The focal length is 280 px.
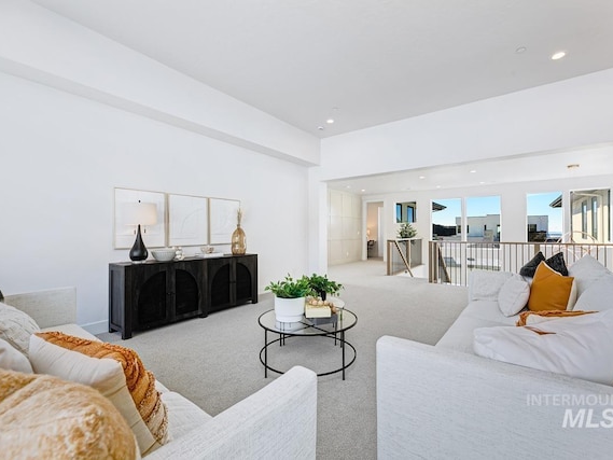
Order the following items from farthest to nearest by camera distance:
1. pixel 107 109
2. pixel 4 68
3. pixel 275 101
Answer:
pixel 275 101 → pixel 107 109 → pixel 4 68

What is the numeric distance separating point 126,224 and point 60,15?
1.96 m

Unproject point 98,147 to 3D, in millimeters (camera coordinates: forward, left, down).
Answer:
(3112, 2240, -896)

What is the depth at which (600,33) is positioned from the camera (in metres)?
2.52

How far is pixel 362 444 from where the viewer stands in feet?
4.88

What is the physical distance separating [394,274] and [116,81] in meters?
6.65

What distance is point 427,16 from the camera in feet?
7.81

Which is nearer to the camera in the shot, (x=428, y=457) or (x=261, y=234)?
(x=428, y=457)

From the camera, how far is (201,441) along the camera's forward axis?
0.68 meters

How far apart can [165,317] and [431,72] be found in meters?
4.18

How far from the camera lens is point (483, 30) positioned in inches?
98.9

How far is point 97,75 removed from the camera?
2.78m

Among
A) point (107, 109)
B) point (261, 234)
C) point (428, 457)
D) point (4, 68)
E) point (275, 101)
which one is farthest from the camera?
point (261, 234)

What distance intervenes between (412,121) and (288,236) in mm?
2936

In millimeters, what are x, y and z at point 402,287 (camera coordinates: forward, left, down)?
(5506, -1909, 1131)

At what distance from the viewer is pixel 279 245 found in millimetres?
5268

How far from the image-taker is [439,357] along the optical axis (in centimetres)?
103

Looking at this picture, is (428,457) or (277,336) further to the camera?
(277,336)

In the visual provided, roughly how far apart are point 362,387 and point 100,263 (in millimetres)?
2980

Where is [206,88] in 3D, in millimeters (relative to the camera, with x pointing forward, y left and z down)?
(3651, 1277, -1810)

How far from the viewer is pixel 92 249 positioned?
121 inches

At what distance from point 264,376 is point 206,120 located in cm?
311
